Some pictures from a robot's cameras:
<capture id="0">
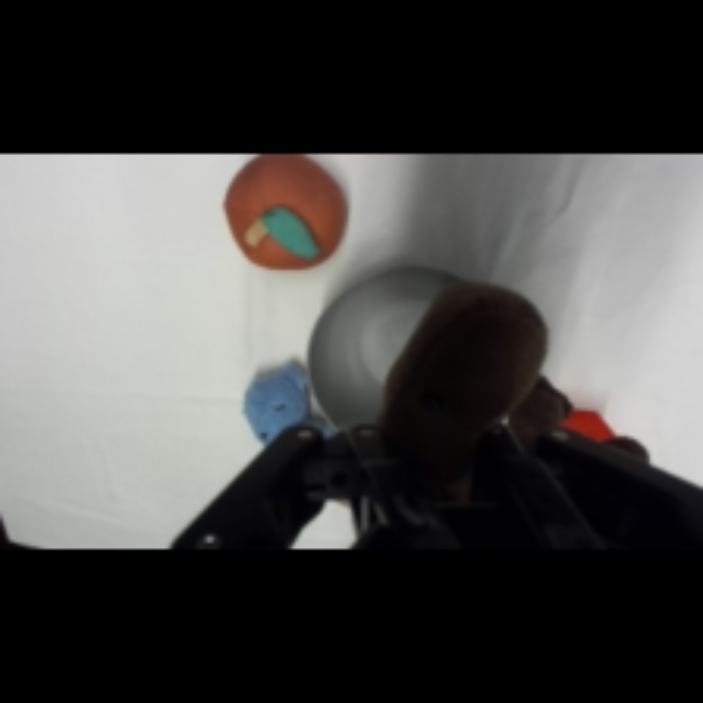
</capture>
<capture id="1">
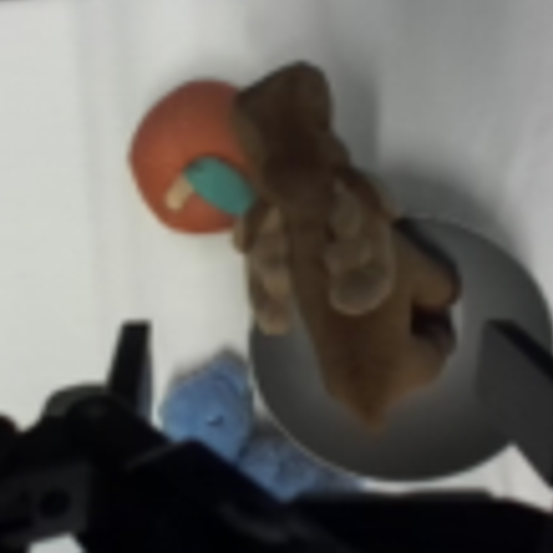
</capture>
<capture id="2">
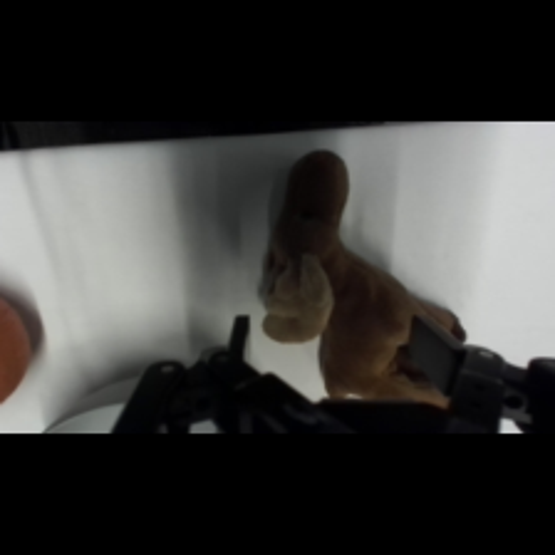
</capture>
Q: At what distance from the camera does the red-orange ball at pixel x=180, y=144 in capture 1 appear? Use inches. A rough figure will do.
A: 14
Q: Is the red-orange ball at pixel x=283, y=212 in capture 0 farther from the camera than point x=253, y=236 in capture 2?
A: Yes
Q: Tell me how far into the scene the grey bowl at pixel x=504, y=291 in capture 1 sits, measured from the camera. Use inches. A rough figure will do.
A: 15
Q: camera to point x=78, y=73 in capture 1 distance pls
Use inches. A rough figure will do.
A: 16
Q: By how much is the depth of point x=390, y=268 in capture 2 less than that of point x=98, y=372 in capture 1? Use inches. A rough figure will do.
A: 9
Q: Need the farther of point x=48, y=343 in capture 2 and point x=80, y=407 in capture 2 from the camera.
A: point x=48, y=343 in capture 2
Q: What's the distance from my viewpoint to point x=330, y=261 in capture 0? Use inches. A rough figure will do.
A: 14
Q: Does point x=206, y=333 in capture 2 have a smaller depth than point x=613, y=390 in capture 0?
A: Yes
